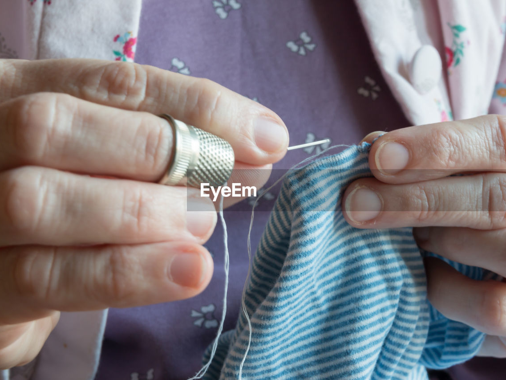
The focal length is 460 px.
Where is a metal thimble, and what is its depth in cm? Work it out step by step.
Position in the image: (197, 157)
Edges: (159, 115), (228, 179)
Size in the image = sqrt((228 - 159)**2 + (179 - 115)**2) = 94 px
Actual size ~ 2.1 cm
Depth = focal length * actual size / size in the image = 460 * 2.1 / 94 = 10.3 cm
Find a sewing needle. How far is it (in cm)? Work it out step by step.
Position in the image: (308, 144)
Edges: (286, 149), (329, 140)
Size in the image = sqrt((329 - 286)**2 + (149 - 140)**2) = 44 px
Actual size ~ 1.2 cm
Depth = focal length * actual size / size in the image = 460 * 1.2 / 44 = 12.5 cm
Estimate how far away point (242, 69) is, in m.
0.165
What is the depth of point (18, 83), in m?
0.113
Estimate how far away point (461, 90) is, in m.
0.172
